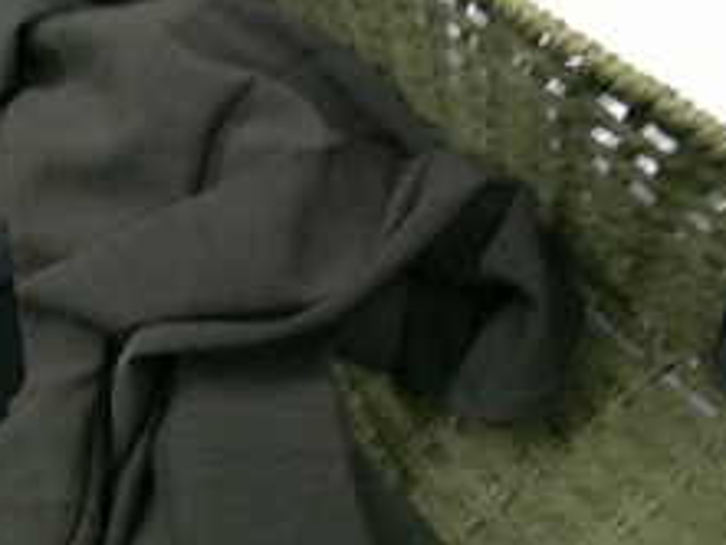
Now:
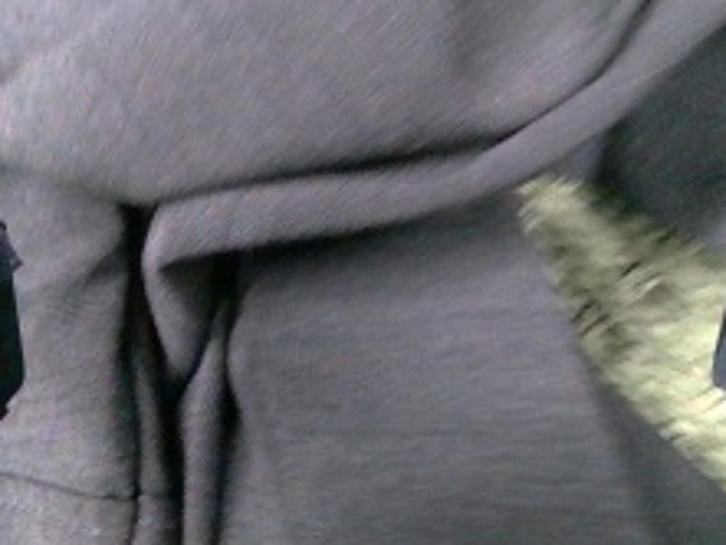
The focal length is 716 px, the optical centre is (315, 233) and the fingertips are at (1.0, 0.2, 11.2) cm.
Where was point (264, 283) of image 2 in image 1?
[183, 391]
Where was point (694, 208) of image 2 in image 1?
[441, 385]
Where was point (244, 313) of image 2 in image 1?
[168, 412]
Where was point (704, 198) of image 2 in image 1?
[445, 377]
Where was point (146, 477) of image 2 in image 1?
[88, 503]
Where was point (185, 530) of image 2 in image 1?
[106, 542]
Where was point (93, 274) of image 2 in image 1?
[80, 382]
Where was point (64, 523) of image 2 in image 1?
[28, 528]
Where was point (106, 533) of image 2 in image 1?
[57, 530]
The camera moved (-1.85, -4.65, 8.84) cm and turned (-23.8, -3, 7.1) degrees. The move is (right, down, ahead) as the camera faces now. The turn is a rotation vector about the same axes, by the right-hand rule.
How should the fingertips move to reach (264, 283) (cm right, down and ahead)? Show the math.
Match in image 1: (183, 391)
Lens distortion: small
Without the rotation = (183, 391) rotated by (23.8, 3, -7.1) degrees = (224, 103)
Shift in y = 103 - 283 = -180 px
Pixels from centre = 103 - 233 = -130 px
Depth = (focal length · move down - pixels from centre · move ahead) / shift = (716 · (-4.65) - (-130) · 8.84) / (-180) = (-3329.4 - (-1149.2)) / (-180) = -2180.2 / (-180) = 12.1 cm
Right of the camera = (x - centre x) · depth / focal length = (264 - 315) · 12.1 / 716 = -0.9 cm
Down from the camera = (y - centre y) · depth / focal length = (283 - 233) · 12.1 / 716 = 0.8 cm
Offset = (right, down, depth) - fingertips = (-0.9, 0.8, 12.1) - (1.0, 0.2, 11.2) = (-1.9, 0.6, 0.9) cm
If I closed now, would that point be between the fingertips? maybe
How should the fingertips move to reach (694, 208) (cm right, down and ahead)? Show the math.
Match in image 1: (441, 385)
Lens distortion: small
Without the rotation = (441, 385) rotated by (23.8, 3, -7.1) degrees = (480, 64)
Shift in x = 480 - 694 = -214 px
Pixels from centre = 480 - 315 = 165 px
Depth = (focal length · move right - pixels from centre · move ahead) / shift = (716 · (-1.85) - 165 · 8.84) / (-214) = (-1324.6 - 1458.6) / (-214) = -2783.2 / (-214) = 13.0 cm
Right of the camera = (x - centre x) · depth / focal length = (694 - 315) · 13.0 / 716 = 6.9 cm
Down from the camera = (y - centre y) · depth / focal length = (208 - 233) · 13.0 / 716 = -0.5 cm
Offset = (right, down, depth) - fingertips = (6.9, -0.5, 13.0) - (1.0, 0.2, 11.2) = (5.9, -0.7, 1.8) cm
If I closed now, would that point be between the fingertips? no
